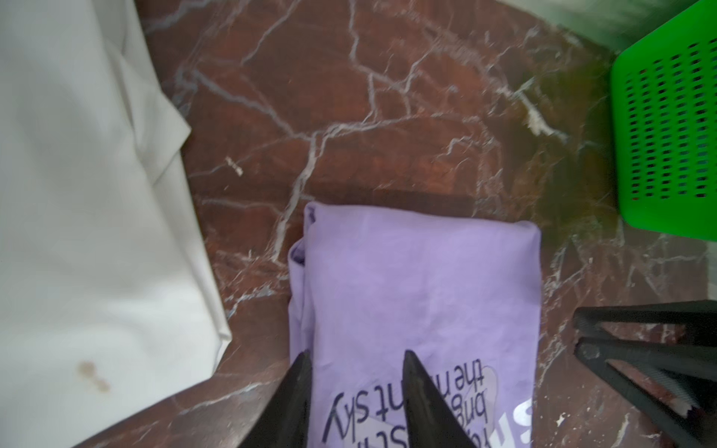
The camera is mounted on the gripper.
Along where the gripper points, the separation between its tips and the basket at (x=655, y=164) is 20.0 centimeters.
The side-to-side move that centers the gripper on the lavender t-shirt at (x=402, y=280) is 3.0 centimeters to the right.
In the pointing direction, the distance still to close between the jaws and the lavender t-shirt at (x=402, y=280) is 6.8 centimeters.
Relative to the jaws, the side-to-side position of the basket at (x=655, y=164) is 32.1 centimeters to the right.
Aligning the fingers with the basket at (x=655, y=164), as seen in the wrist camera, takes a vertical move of 2.0 centimeters up.
